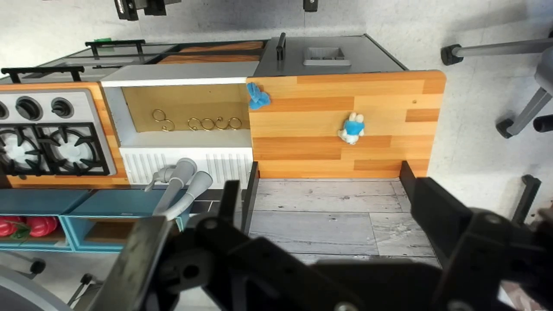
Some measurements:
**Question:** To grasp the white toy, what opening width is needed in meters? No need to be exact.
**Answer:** 0.05 metres

